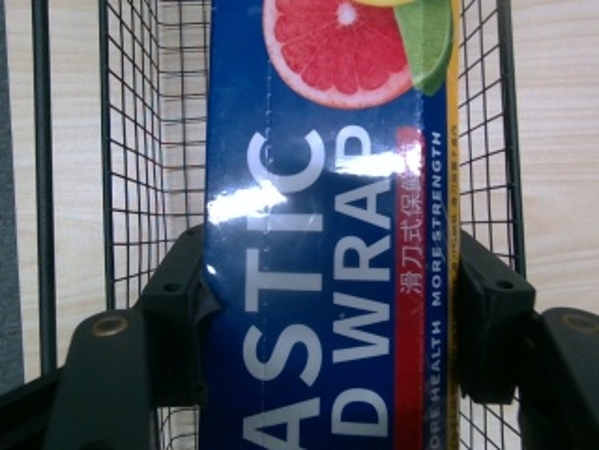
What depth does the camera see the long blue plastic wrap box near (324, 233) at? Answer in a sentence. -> It's about 71 millimetres away.
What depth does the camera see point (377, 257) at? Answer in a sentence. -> It's about 71 millimetres away.
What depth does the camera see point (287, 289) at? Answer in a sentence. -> It's about 71 millimetres away.
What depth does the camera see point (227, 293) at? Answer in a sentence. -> It's about 72 millimetres away.
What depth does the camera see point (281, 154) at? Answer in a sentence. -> It's about 72 millimetres away.
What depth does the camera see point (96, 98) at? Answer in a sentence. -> It's about 218 millimetres away.
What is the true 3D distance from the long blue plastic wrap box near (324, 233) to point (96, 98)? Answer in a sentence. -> I'd say 200 millimetres.
